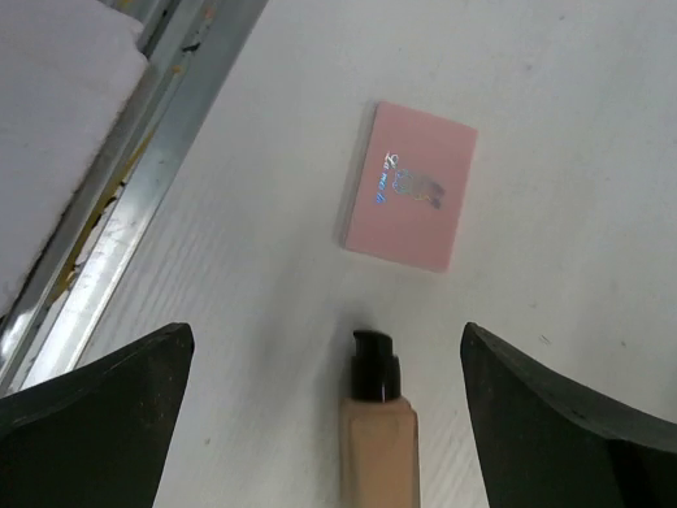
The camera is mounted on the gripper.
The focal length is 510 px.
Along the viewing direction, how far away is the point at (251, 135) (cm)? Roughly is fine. 25 cm.
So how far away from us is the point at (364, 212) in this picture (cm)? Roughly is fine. 25 cm.
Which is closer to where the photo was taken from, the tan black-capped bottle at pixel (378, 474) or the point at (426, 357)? The tan black-capped bottle at pixel (378, 474).
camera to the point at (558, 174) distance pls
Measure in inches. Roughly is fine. 10 in.
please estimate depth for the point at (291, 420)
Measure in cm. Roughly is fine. 24 cm.
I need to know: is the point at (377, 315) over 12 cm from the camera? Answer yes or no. Yes.
